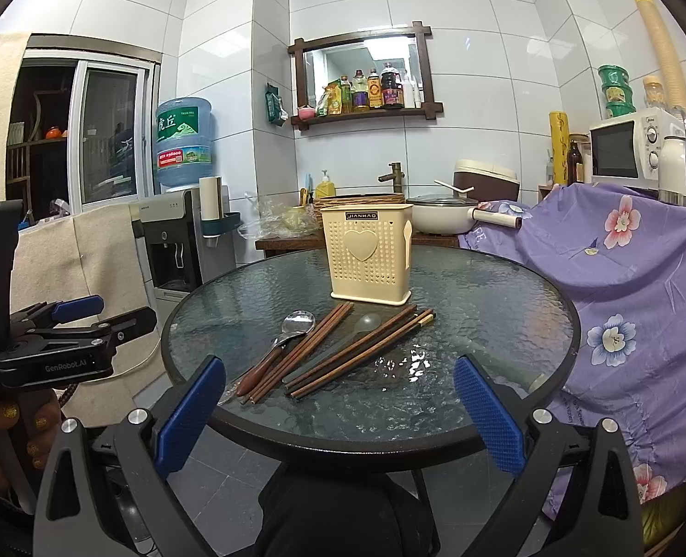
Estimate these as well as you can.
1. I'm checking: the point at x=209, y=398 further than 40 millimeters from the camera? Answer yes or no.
Yes
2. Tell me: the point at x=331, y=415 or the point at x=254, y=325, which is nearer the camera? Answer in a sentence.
When the point at x=331, y=415 and the point at x=254, y=325 are compared by distance to the camera, the closer is the point at x=331, y=415.
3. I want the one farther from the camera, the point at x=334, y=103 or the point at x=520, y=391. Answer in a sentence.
From the camera's viewpoint, the farther of the point at x=334, y=103 and the point at x=520, y=391 is the point at x=334, y=103.
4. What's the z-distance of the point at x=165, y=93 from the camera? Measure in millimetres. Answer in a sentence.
The depth of the point at x=165, y=93 is 1021 millimeters.
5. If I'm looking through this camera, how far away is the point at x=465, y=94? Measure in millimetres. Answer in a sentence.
The distance between the lens and the point at x=465, y=94 is 1095 millimeters.
